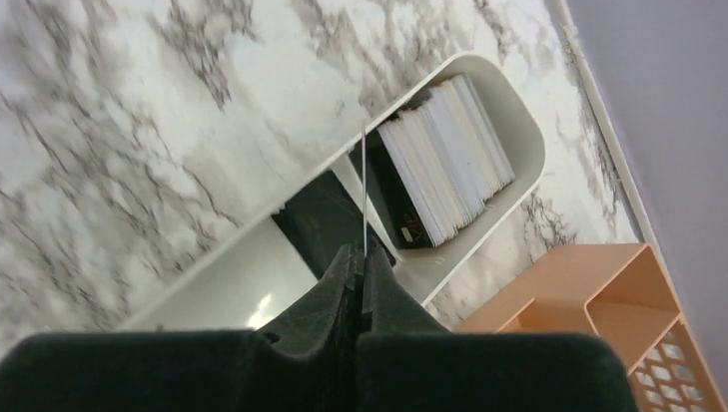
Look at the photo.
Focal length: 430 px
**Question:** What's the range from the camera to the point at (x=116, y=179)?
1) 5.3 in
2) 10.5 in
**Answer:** 2)

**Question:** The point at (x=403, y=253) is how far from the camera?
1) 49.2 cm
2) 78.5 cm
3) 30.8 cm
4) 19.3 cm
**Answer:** 3)

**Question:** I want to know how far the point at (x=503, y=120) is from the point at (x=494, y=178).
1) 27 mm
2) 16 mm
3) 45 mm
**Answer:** 3)

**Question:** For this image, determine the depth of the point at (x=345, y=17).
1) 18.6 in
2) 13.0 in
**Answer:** 2)

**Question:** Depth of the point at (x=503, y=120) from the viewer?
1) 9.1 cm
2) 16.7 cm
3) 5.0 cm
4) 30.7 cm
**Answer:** 4)

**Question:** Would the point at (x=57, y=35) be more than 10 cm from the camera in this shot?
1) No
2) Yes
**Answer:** 2)

